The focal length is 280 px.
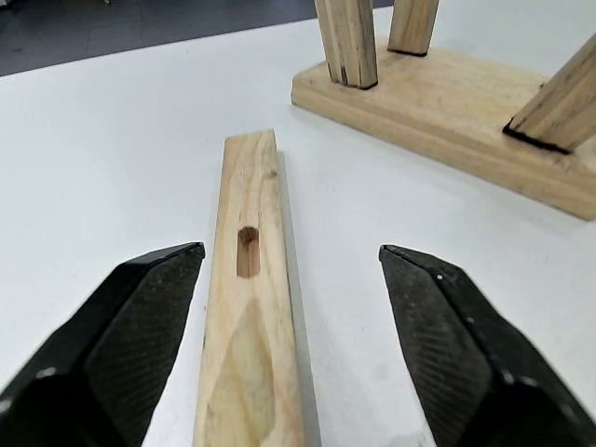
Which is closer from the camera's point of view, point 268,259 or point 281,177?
point 268,259

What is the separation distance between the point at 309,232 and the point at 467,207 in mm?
107

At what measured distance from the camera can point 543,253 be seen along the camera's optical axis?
0.165 metres

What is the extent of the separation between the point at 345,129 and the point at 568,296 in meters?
0.192

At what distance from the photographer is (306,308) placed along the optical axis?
0.150m

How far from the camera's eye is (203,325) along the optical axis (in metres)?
0.150

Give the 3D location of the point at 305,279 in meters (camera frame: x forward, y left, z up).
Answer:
(0.161, -0.004, -0.024)

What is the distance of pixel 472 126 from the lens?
20.1cm

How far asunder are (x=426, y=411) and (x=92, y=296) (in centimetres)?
8.1

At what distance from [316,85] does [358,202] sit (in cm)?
13.1

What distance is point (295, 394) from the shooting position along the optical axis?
0.352ft

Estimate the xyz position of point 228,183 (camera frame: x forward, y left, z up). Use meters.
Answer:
(0.182, 0.045, 0.035)

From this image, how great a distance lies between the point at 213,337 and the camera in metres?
0.124

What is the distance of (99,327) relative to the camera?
5.4 cm

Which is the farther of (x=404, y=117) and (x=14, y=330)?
(x=404, y=117)

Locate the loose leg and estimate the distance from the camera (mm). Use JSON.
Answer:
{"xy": [248, 316], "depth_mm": 128}

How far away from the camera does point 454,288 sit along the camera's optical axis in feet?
0.209

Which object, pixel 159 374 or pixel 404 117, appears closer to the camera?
pixel 159 374
